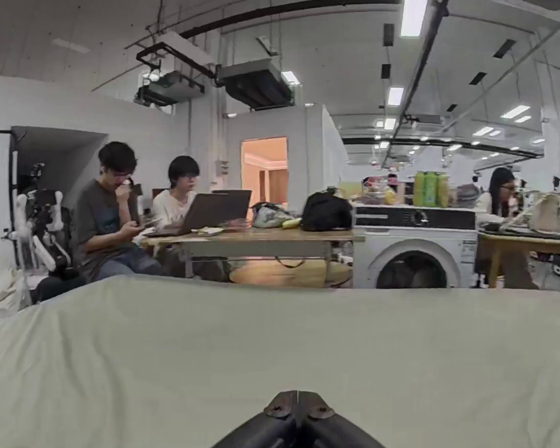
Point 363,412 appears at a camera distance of 1.0ft.
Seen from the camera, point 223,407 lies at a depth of 1.1ft.
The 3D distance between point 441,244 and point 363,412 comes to 3.3ft.
